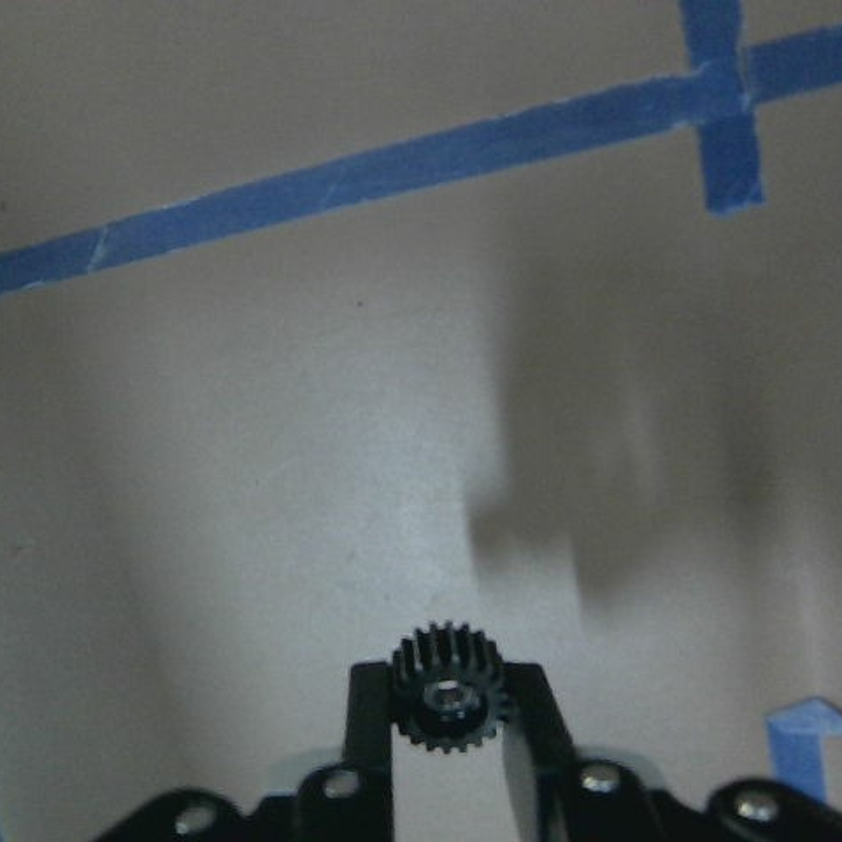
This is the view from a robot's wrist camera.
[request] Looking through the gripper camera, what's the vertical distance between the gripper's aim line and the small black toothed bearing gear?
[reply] 0.010 meters up.
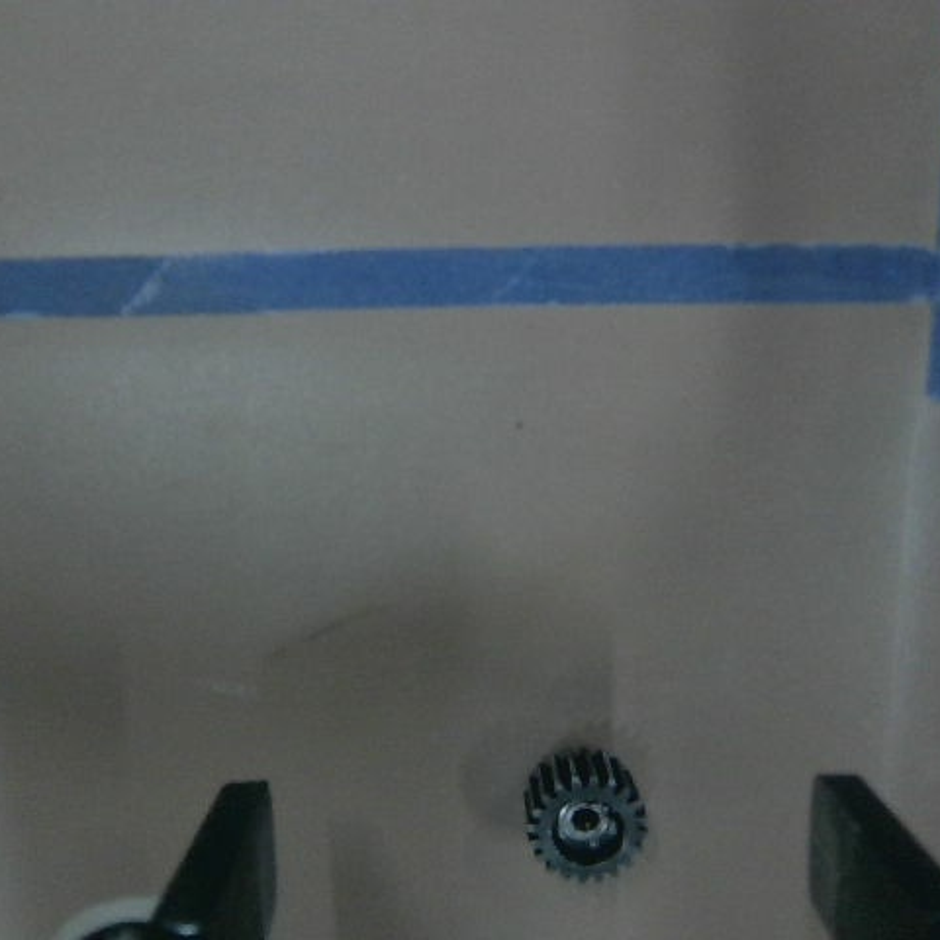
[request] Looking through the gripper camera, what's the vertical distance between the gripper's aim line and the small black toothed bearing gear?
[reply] 0.004 meters down.
